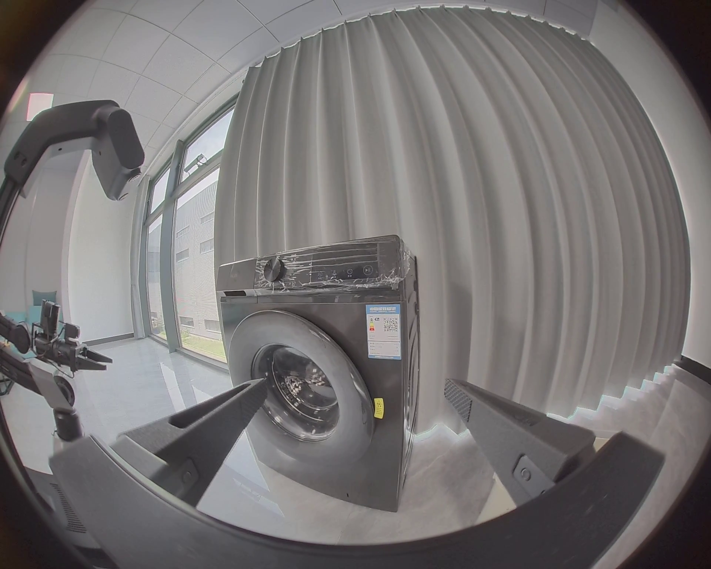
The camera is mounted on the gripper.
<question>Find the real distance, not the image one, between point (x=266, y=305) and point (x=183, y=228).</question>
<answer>That's roughly 237.3 centimeters.</answer>
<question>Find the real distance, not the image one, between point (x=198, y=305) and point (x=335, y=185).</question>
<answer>That's roughly 189.0 centimeters.</answer>
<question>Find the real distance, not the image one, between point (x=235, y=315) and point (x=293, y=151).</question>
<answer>That's roughly 90.9 centimeters.</answer>
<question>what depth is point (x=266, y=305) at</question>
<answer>About 47.1 centimeters from the camera.</answer>
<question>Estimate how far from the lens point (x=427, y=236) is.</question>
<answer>It's about 73.0 centimeters away.</answer>
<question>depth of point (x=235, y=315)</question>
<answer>Roughly 53.1 centimeters.</answer>
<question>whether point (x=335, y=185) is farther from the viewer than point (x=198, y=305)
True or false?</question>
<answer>false</answer>
